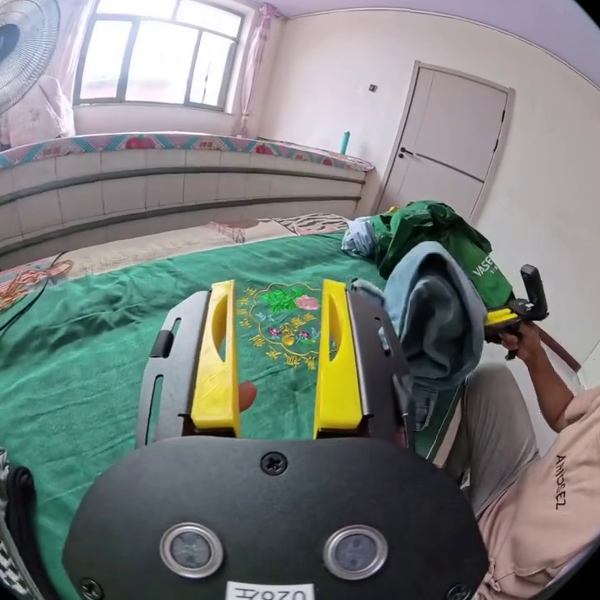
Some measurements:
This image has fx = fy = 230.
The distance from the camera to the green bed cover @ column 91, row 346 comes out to 0.45m.
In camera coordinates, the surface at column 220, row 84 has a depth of 3.11m.
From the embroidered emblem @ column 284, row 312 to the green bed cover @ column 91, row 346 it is 0.60m.
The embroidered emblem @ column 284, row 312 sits 0.77m from the camera.
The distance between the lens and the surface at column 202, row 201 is 1.71m.
